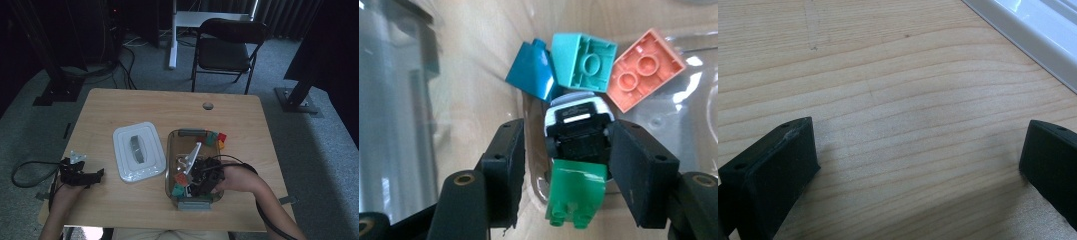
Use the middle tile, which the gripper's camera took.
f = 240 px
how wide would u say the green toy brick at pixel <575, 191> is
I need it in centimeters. 3.1 centimeters.
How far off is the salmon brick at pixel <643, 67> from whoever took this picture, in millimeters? 159 millimeters.
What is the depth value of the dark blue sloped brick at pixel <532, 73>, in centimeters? 15.2 centimeters.
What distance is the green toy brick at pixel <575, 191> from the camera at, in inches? 5.5 inches.
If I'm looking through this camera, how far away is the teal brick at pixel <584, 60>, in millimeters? 148 millimeters.
